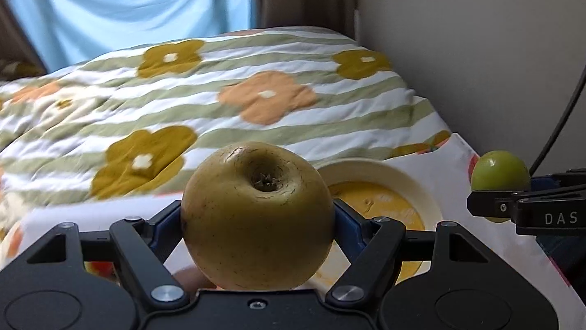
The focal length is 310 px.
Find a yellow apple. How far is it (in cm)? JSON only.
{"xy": [257, 209], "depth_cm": 10.6}
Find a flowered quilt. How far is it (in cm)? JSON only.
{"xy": [115, 124], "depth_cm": 86.6}
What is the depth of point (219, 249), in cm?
10.7
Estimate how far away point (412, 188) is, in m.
0.360
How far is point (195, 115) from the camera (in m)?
0.851
